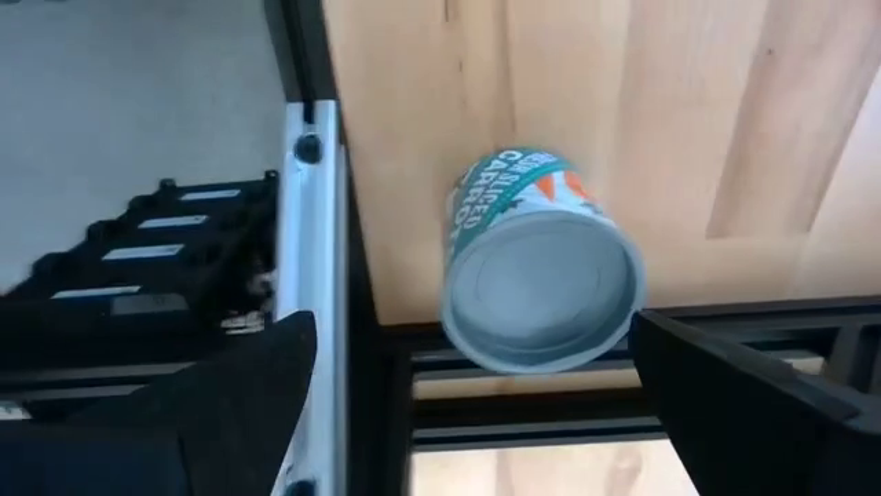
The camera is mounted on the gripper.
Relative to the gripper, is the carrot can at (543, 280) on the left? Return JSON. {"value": false}
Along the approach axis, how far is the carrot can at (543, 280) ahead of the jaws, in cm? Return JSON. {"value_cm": 3.6}
